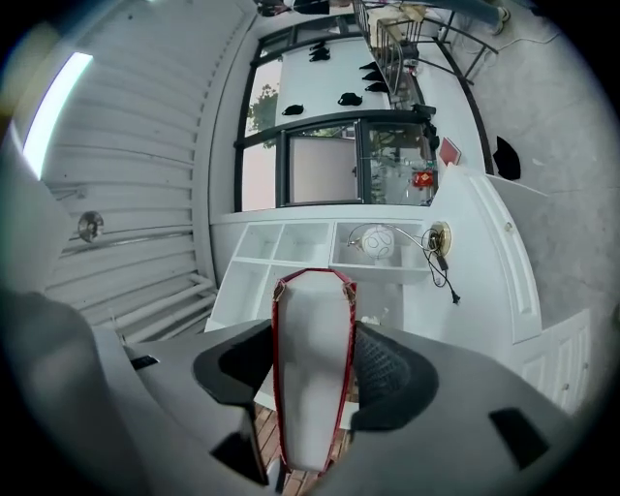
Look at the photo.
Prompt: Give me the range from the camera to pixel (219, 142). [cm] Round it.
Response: 151

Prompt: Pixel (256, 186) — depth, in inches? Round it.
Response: 72

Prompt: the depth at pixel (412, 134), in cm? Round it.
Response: 124

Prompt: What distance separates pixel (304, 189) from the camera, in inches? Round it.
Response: 67

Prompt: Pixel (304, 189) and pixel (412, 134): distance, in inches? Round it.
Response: 57

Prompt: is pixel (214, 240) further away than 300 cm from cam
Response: no

